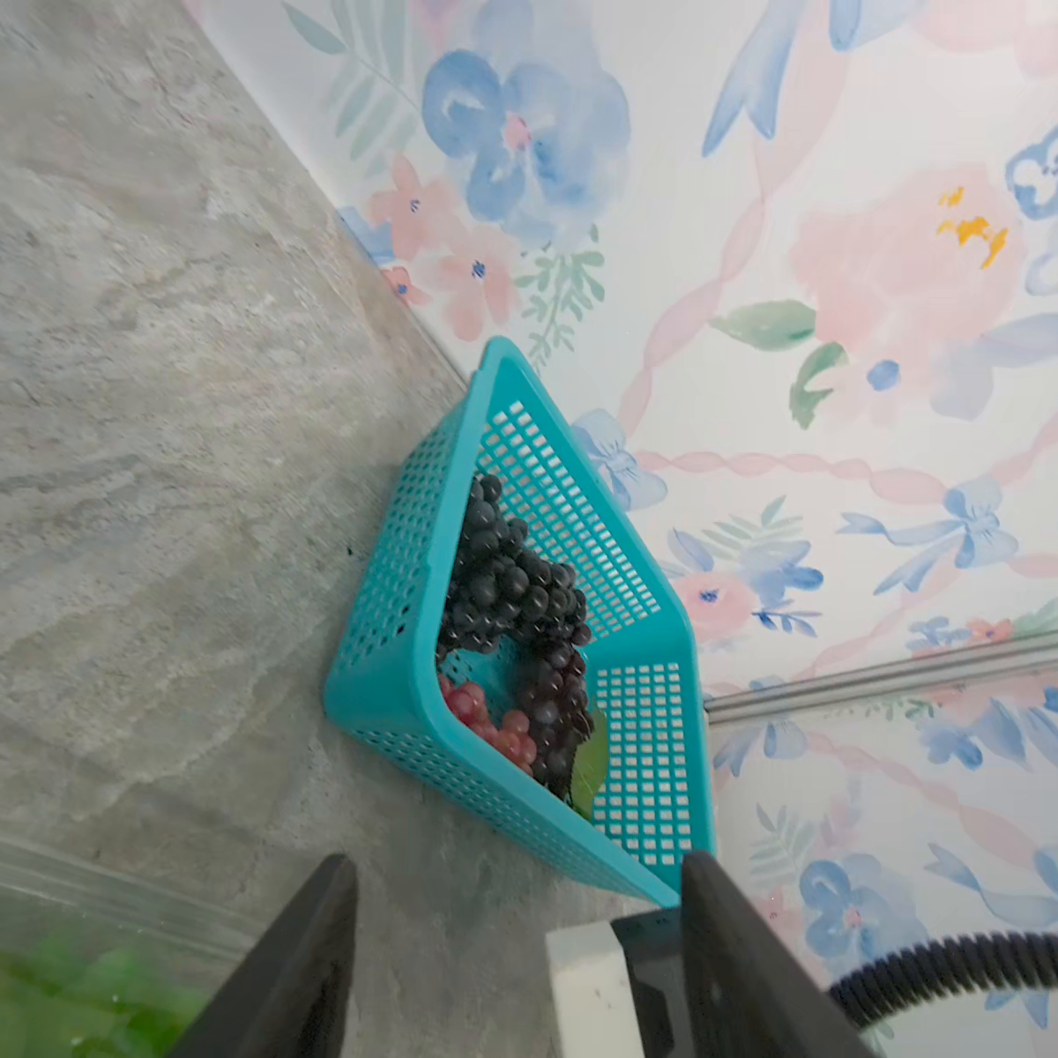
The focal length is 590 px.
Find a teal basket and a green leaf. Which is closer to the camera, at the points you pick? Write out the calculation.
Teal basket: pixel (502, 435), depth ≈ 42.4 cm
Green leaf: pixel (772, 324), depth ≈ 51.8 cm
Depths: 42.4 < 51.8
Answer: teal basket
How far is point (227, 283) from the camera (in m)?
0.338
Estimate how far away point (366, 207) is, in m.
0.474
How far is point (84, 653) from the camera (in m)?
0.226
